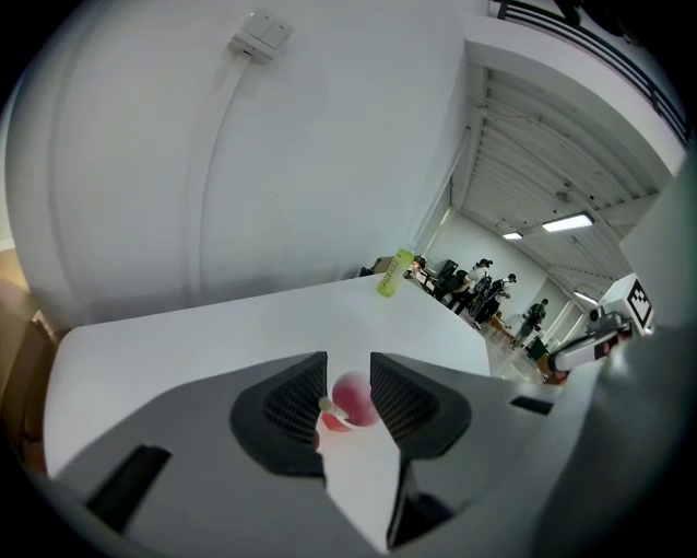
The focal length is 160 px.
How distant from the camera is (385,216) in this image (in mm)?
882

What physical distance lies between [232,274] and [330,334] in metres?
0.293

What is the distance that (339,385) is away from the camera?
0.584 ft

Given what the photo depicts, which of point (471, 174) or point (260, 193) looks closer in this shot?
point (260, 193)

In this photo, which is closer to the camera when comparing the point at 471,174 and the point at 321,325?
the point at 321,325

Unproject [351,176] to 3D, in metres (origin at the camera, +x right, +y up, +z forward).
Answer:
(0.009, 0.345, 0.501)

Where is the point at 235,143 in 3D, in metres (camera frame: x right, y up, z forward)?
(-0.206, 0.245, 0.212)

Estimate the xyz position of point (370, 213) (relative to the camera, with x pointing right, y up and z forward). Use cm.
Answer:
(10.7, 31.1, 74.8)

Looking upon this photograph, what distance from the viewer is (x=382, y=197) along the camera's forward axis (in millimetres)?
740

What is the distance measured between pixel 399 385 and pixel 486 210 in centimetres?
533.1

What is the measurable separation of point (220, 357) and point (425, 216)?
1984 millimetres

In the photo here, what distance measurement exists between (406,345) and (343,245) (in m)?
0.490

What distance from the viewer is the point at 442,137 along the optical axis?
0.854 meters

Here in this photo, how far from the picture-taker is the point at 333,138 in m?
0.357

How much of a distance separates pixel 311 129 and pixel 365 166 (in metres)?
0.266

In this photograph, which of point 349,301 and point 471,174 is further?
point 471,174

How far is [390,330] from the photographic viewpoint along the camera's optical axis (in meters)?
0.425

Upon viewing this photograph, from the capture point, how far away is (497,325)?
389.2 centimetres

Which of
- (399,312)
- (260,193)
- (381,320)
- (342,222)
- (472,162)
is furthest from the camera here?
(472,162)

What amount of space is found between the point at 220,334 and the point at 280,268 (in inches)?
11.93

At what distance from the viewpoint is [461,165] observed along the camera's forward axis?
2138 mm

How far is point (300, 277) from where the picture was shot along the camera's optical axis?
61.6 cm

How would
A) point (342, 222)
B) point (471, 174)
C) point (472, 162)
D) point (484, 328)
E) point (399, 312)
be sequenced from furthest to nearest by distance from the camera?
point (484, 328) → point (471, 174) → point (472, 162) → point (342, 222) → point (399, 312)
